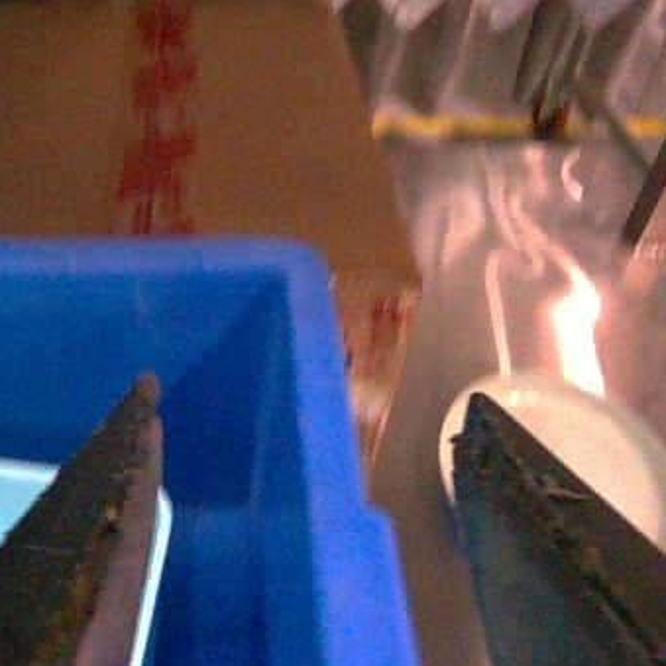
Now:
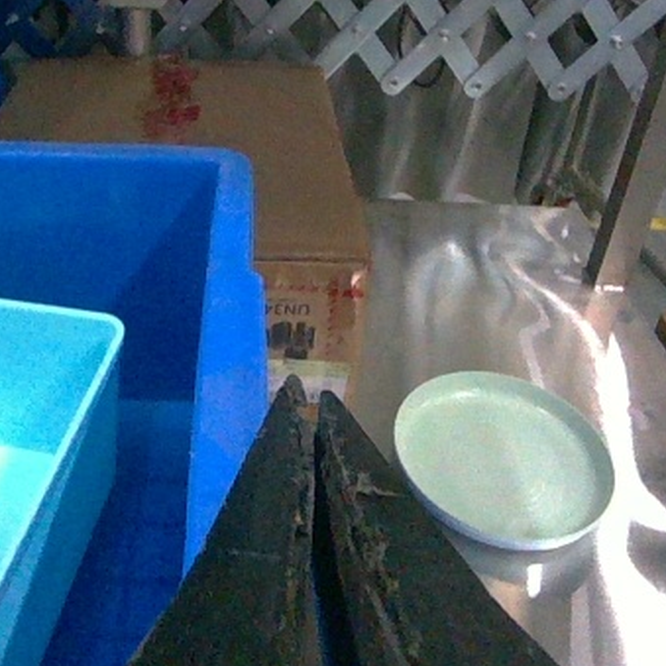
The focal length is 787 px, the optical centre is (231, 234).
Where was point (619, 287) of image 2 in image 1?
[662, 251]
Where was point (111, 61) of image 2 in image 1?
[86, 2]
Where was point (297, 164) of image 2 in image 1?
[318, 139]
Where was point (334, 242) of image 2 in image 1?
[375, 250]
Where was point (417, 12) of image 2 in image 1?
out of view
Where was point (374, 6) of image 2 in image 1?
out of view
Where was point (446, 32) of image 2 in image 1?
out of view
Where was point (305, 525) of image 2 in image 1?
on the gripper
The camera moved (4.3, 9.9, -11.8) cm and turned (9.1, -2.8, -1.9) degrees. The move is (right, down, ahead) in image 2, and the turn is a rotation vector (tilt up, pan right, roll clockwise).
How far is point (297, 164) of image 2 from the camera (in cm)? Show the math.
In image 1: (318, 139)
Lens distortion: small
With the camera's turn undone = (318, 139) rotated by (-9.1, 2.8, 1.9) degrees = (358, 268)
Shift in y = 268 − 164 = 104 px
Pixels from centre = 268 − 234 = 34 px
Depth = (focal length × move down − pixels from centre × move ahead) ÷ shift = (787 × 9.9 − 34 × (-11.8)) ÷ 104 = (7791.3 − (-401.2)) ÷ 104 = 8192.5 ÷ 104 = 78.8 cm
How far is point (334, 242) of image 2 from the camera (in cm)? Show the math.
In image 1: (375, 250)
Lens distortion: small
With the camera's turn undone = (375, 250) rotated by (-9.1, 2.8, 1.9) degrees = (415, 383)
Shift in y = 383 − 242 = 141 px
Pixels from centre = 383 − 234 = 149 px
Depth = (focal length × move down − pixels from centre × move ahead) ÷ shift = (787 × 9.9 − 149 × (-11.8)) ÷ 141 = (7791.3 − (-1758.2)) ÷ 141 = 9549.5 ÷ 141 = 67.7 cm
